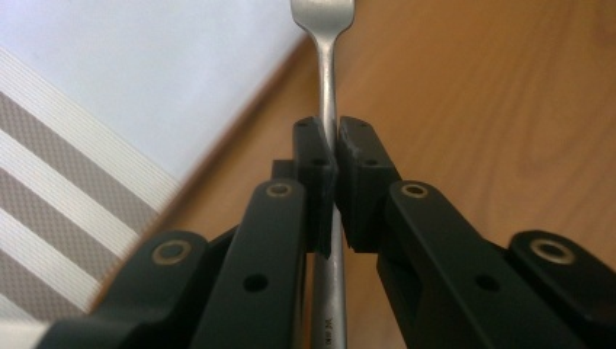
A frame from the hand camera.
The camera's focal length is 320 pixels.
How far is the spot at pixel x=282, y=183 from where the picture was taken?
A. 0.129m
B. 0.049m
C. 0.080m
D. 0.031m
C.
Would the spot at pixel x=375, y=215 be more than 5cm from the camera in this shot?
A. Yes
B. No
A.
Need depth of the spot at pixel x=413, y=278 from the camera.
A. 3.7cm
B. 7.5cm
B.
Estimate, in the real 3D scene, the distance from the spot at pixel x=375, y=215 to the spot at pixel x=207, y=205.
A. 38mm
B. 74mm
B.
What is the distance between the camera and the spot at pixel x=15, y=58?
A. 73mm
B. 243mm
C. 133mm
C.
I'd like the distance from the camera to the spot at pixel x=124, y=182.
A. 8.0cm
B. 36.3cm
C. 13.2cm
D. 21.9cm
C.
